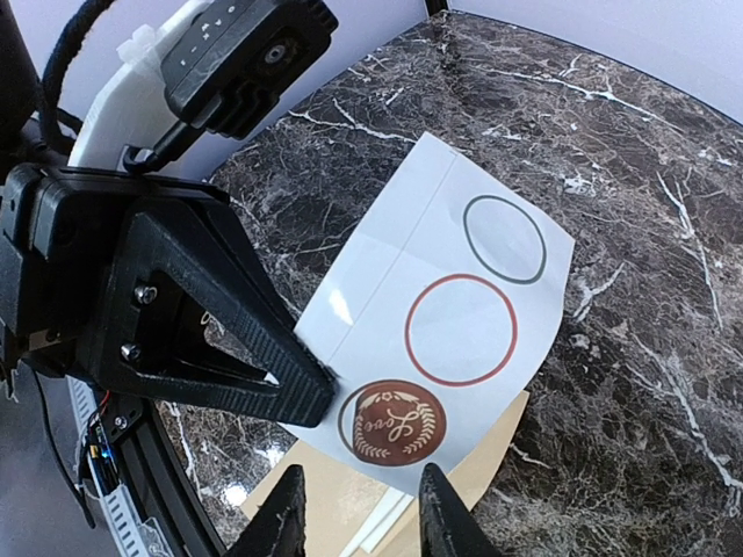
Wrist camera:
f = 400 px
Which wording, closer to or farther from, turns 'the white sticker card at (447, 306) is ___ the lens than the envelope' into a correct statement?
1) closer to
2) farther from
1

If a level laser beam moves upward across the image from its bottom, which of the envelope or the white sticker card at (447, 306) does it cross first?
1) the envelope
2) the white sticker card
1

